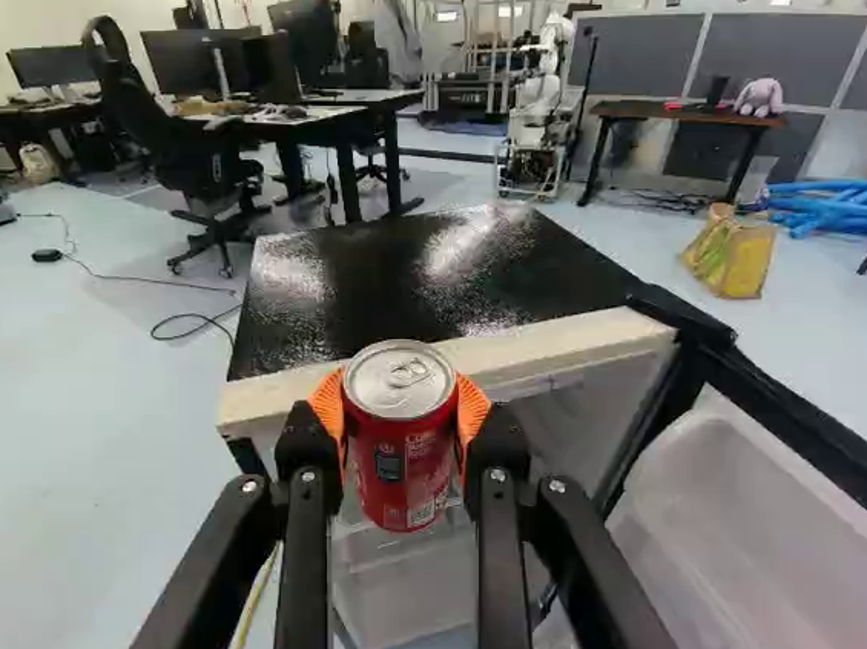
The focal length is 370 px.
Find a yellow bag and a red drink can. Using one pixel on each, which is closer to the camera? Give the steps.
Yellow bag: pixel (732, 252), depth ≈ 173.0 cm
Red drink can: pixel (401, 461), depth ≈ 15.6 cm
Compare the depths: 15.6 < 173.0
Closer: red drink can
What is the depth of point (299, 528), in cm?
10.8
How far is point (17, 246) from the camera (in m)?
2.714
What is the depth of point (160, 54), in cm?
225.0
